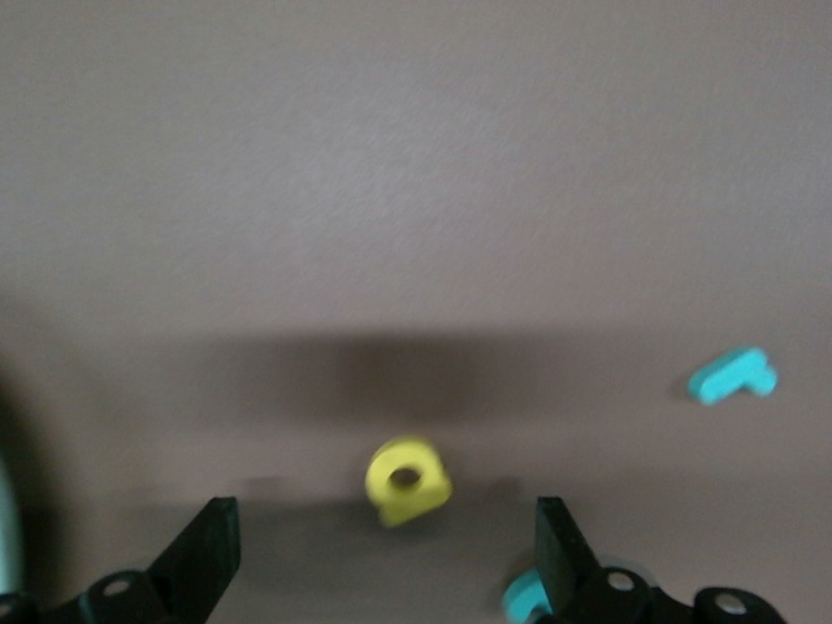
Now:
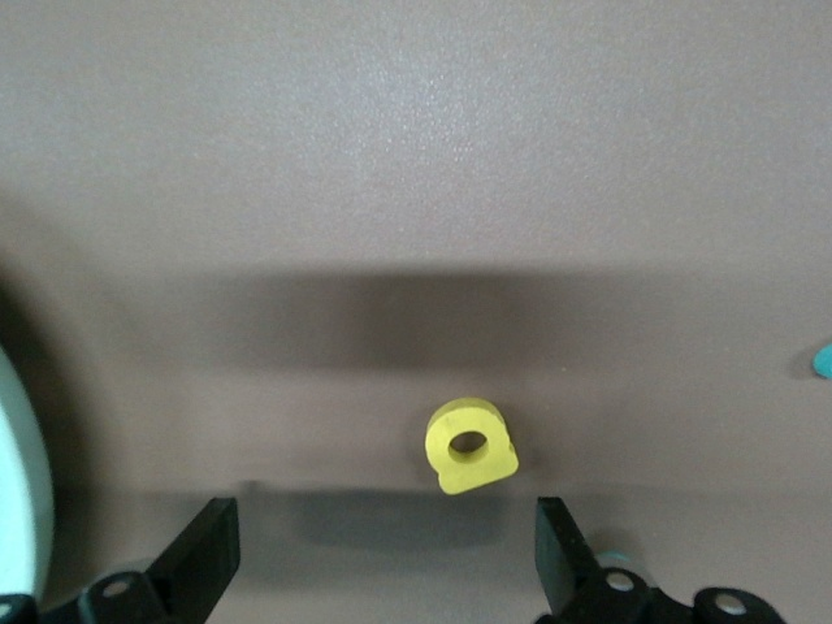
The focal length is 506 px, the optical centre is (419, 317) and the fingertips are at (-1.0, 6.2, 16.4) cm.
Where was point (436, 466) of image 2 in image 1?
[378, 499]
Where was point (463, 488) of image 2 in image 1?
[400, 519]
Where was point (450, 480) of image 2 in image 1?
[388, 512]
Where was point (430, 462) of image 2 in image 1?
[372, 495]
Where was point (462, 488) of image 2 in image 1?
[399, 519]
